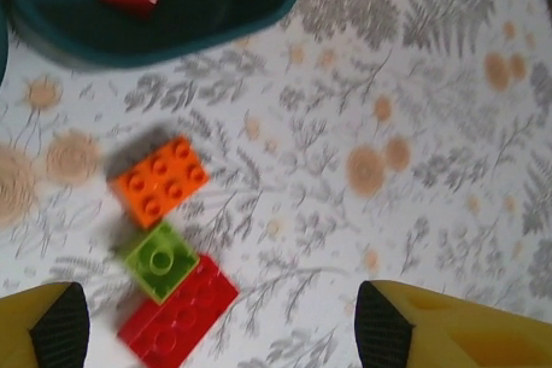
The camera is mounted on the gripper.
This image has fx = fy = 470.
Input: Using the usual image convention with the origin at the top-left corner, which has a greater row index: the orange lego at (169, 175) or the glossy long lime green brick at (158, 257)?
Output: The glossy long lime green brick.
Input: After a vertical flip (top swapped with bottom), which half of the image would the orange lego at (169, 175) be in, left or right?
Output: Left.
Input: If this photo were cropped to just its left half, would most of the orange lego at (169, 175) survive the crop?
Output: Yes.
